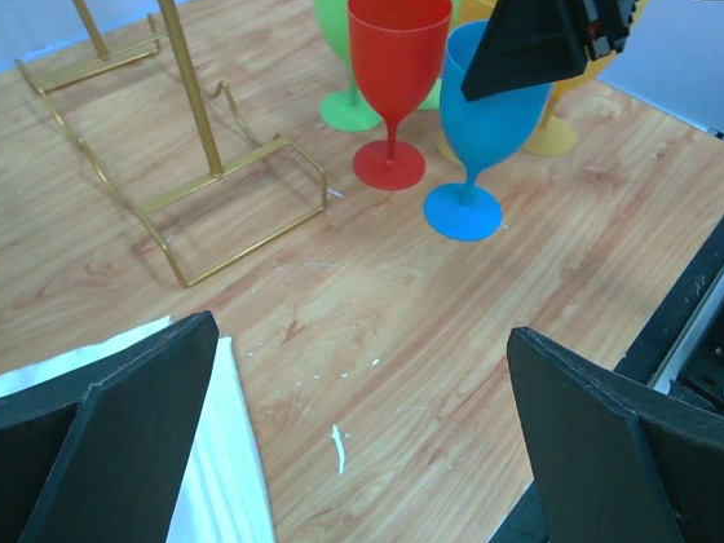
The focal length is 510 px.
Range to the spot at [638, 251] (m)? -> Around 0.464 m.
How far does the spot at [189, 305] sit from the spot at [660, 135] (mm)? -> Around 537 mm.
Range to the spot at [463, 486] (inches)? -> Around 13.3 in.
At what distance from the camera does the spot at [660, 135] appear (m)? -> Around 0.568 m.
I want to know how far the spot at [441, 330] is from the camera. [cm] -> Around 40.7 cm.
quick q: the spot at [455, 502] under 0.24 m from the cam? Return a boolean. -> False
